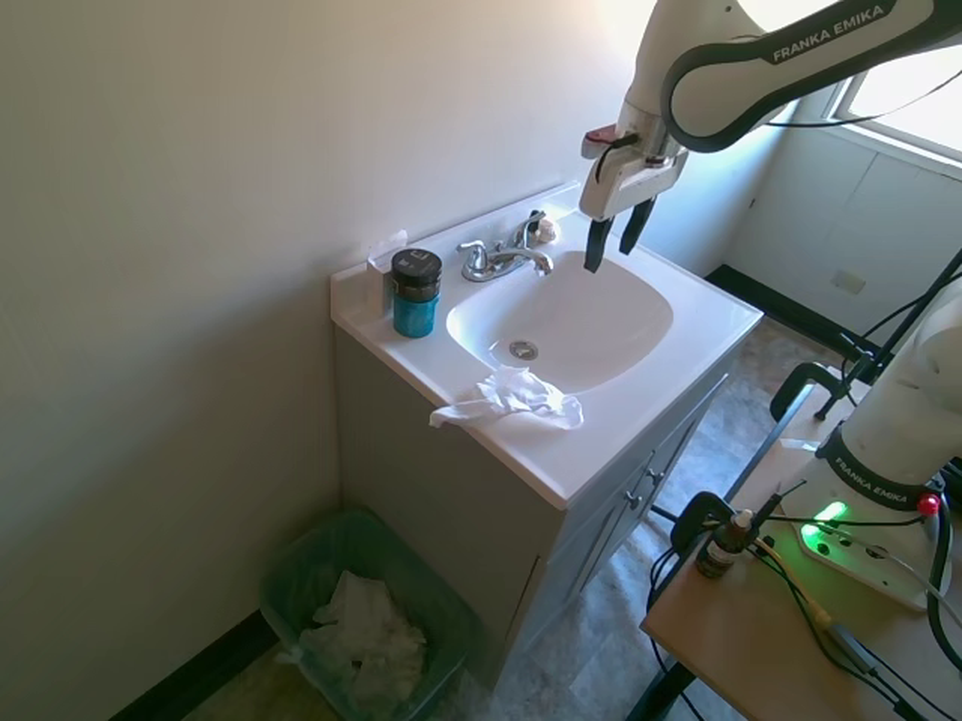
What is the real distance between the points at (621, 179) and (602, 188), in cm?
2.8
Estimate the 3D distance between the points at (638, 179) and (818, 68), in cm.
25.5
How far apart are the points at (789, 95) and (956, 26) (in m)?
0.120
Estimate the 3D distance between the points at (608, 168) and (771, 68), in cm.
20.4
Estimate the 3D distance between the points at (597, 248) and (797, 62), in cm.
32.6
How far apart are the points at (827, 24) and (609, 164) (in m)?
0.250
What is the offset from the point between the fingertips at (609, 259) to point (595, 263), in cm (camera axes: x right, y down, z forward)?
-2.7, 1.3, -4.1
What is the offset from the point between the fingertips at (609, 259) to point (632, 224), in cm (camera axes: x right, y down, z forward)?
3.2, -4.9, -0.3
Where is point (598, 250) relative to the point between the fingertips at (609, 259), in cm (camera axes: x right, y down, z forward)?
-2.7, -0.2, -5.9
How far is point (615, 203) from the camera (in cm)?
74.1
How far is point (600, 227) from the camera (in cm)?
78.2
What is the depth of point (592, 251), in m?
0.816
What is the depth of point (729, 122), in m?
0.569
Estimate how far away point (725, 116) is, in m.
0.567
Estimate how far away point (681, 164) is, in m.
0.818
